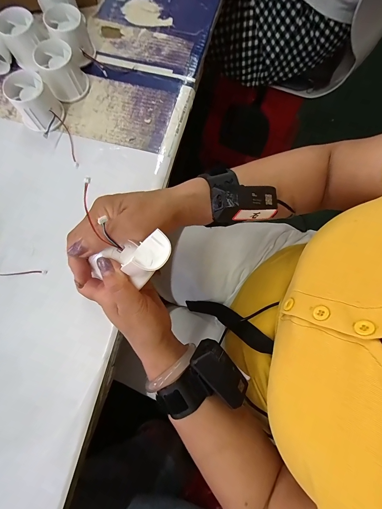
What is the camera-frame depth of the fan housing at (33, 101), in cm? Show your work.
Opposite edges: (11, 73), (55, 129)
True size parallel to the image plane: about 9.7 cm
Apparent size = sqrt((55 - 11)^2 + (129 - 73)^2) = 71 px
Focal length: about 250 px
Depth = focal length * true size / apparent size = 250 * 9.7 / 71 = 34.2 cm
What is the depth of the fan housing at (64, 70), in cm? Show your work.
Opposite edges: (43, 40), (78, 101)
True size parallel to the image plane: about 9.8 cm
Apparent size = sqrt((78 - 43)^2 + (101 - 40)^2) = 70 px
Depth = focal length * true size / apparent size = 250 * 9.8 / 70 = 35.0 cm
